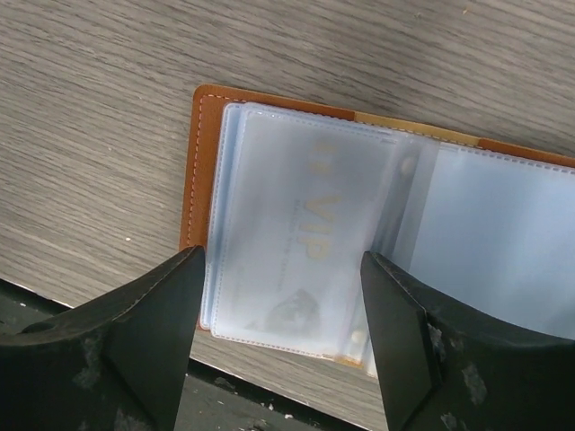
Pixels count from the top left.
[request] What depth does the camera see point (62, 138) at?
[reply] 15.9 centimetres
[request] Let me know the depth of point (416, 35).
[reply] 12.9 centimetres
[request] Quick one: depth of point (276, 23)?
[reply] 13.4 centimetres
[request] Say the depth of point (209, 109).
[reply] 14.4 centimetres
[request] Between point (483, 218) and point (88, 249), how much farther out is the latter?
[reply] 5.0 centimetres
